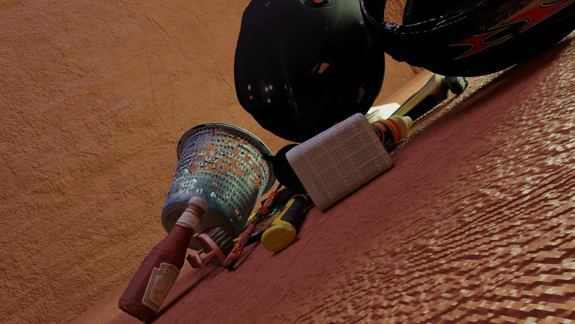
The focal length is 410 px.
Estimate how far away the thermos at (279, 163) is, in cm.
73.1
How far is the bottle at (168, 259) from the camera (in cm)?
65.7
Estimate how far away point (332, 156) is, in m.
0.506
